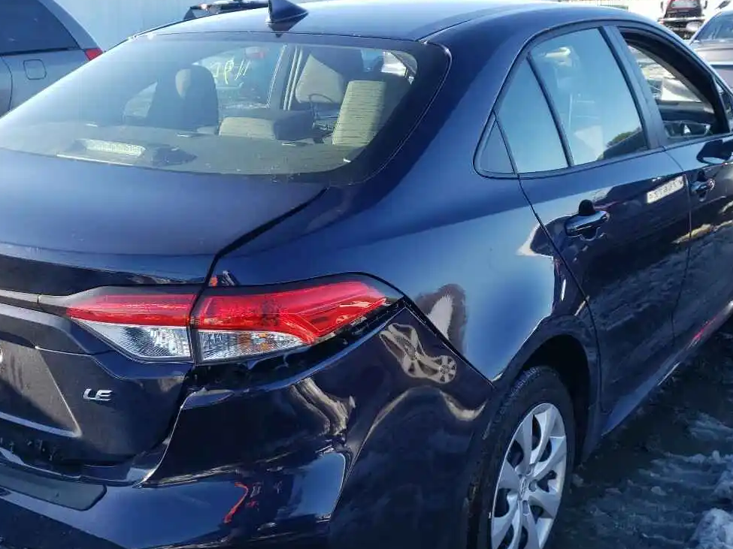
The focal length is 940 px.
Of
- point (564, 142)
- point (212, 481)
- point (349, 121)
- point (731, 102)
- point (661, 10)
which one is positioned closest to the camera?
point (212, 481)

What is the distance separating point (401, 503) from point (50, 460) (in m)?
0.80

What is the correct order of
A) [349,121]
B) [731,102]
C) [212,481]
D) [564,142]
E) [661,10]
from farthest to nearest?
[661,10] → [731,102] → [564,142] → [349,121] → [212,481]

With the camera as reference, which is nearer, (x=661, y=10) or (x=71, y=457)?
(x=71, y=457)

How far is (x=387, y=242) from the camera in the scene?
2106 millimetres

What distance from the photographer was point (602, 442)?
3685mm

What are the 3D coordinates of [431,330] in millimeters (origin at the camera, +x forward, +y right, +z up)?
(2159, 150, -129)

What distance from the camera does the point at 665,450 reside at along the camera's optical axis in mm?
3790

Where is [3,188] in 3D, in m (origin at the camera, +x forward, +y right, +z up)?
(2.26, -0.88, 0.21)

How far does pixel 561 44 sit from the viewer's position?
316 centimetres

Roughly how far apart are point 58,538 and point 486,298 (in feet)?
3.78

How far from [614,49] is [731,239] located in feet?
4.00

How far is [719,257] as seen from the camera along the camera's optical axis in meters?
4.07

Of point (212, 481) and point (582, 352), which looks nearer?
point (212, 481)

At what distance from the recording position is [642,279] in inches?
127

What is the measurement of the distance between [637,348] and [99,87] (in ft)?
6.60

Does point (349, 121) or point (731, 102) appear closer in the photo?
point (349, 121)

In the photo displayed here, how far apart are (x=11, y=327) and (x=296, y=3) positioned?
1711mm

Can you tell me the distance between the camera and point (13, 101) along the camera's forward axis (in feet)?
21.9

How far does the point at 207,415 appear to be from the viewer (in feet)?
6.21

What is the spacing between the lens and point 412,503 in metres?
2.14

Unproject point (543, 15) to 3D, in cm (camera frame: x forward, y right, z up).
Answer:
(316, 58, 85)

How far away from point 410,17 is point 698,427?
7.17 ft
